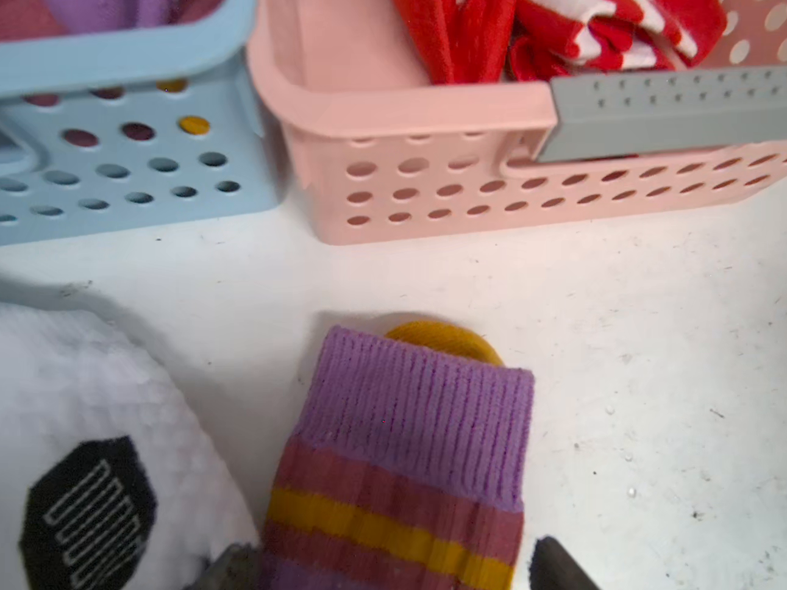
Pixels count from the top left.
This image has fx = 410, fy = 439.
The forward offset of the striped maroon-purple sock @ [394, 475] from the gripper's fingertips along the approach axis is 4 centimeters.
